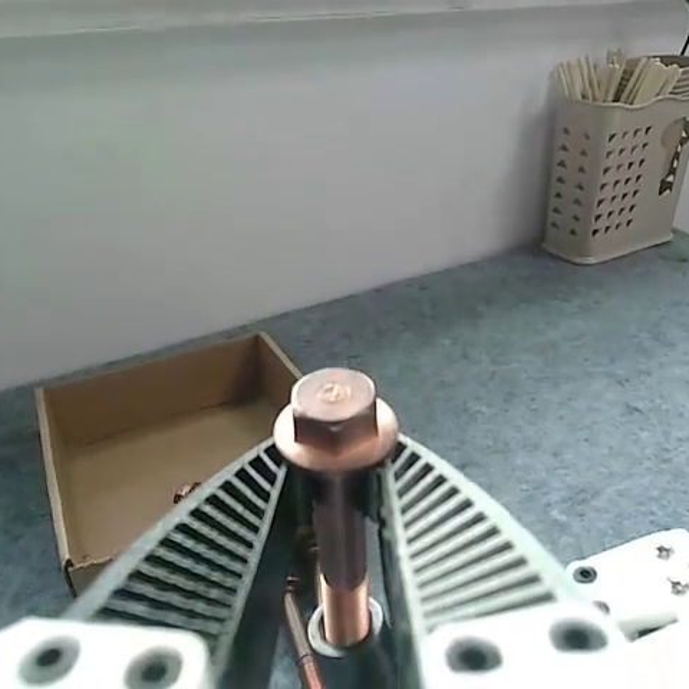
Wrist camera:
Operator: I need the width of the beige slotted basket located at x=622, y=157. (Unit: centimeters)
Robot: 14.3 centimeters.
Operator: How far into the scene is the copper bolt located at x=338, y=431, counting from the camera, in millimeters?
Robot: 112 millimeters.
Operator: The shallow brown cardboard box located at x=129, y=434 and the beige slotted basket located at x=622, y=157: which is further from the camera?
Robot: The beige slotted basket.
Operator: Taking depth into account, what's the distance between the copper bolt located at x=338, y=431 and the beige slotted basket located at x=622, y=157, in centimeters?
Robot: 59.7 centimeters.
